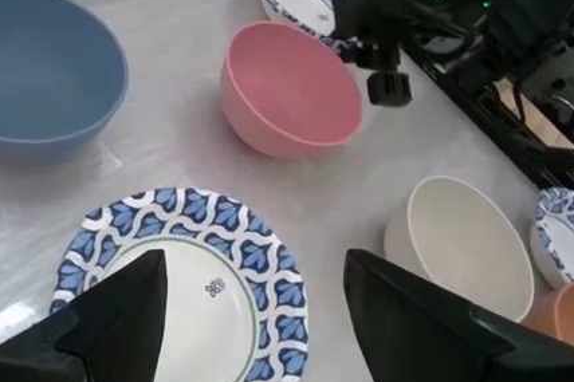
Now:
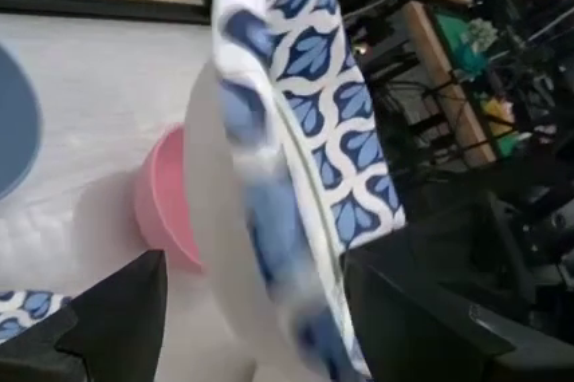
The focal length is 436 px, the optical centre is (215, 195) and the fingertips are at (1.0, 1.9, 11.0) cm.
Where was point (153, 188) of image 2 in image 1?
[235, 85]
